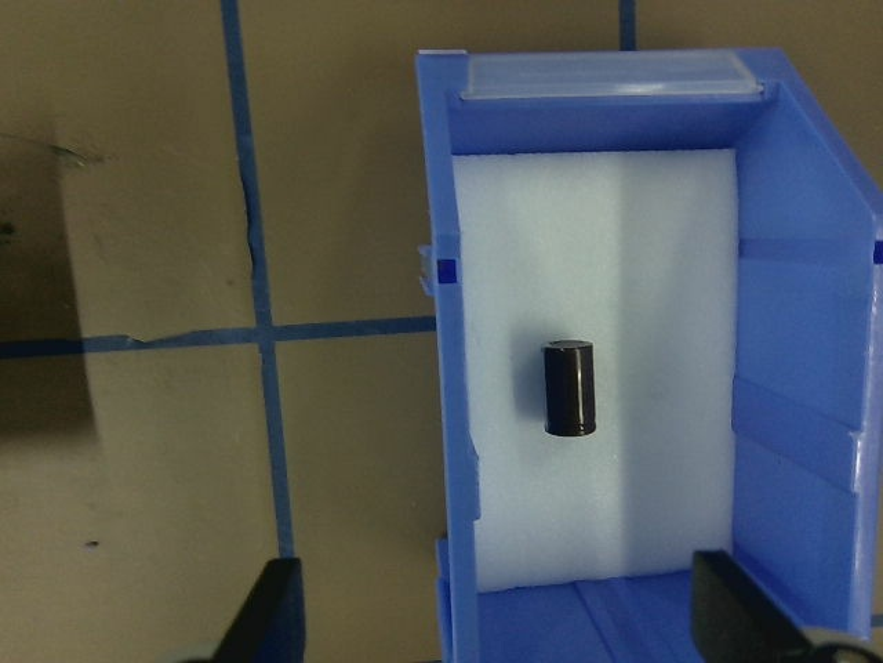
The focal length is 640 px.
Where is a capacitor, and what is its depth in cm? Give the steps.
Position in the image: (569, 359)
Opposite edges: (568, 340), (570, 435)
Apparent size = √((570 − 568)² + (435 − 340)²) = 95 px
Real size ≈ 5.7 cm
Depth = focal length × real size ÷ apparent size = 640 × 5.7 ÷ 95 = 38.4 cm
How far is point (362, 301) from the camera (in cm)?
40.2
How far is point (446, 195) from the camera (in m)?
0.290
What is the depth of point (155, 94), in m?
0.375
